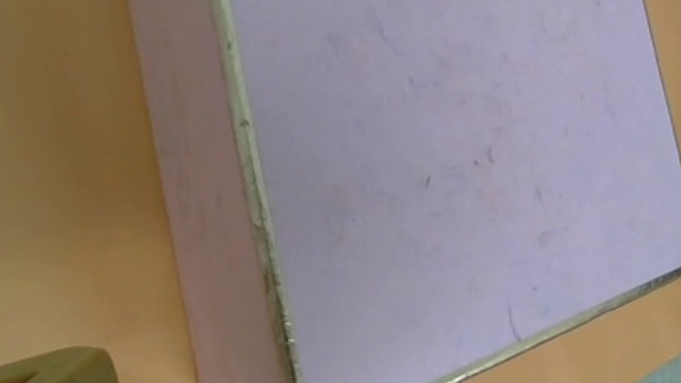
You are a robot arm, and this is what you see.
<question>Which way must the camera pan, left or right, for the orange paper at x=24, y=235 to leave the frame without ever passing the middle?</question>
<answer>Right</answer>
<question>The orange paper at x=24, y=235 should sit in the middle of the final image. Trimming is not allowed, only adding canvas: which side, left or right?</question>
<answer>Left</answer>
